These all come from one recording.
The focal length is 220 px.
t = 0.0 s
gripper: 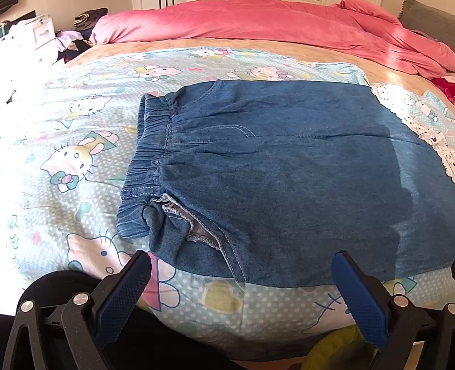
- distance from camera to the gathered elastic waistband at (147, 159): 20.8 cm
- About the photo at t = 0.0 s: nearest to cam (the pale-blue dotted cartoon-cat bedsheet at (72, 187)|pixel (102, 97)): the pale-blue dotted cartoon-cat bedsheet at (72, 187)
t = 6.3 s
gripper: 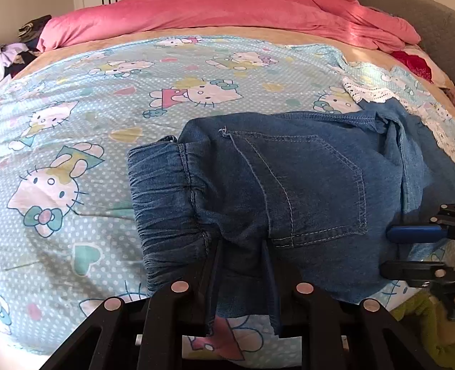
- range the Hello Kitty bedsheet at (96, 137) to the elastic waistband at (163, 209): 15.8 cm
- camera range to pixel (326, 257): 12.4 cm
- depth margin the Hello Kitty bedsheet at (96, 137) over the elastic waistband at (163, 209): 9.3 cm
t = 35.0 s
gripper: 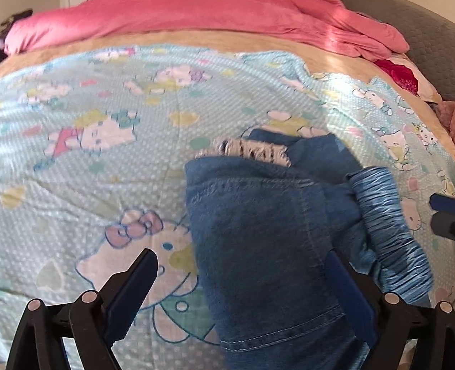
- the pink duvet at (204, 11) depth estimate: 52.0 cm
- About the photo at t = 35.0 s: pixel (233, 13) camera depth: 54.8 cm
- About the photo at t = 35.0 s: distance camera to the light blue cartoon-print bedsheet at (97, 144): 20.5 cm
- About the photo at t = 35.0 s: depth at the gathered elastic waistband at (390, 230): 11.0 cm
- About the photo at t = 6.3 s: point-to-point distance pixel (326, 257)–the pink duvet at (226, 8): 77.7 cm
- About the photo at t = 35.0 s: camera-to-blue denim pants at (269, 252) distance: 10.8 cm
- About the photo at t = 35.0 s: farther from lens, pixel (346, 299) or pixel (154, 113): pixel (154, 113)
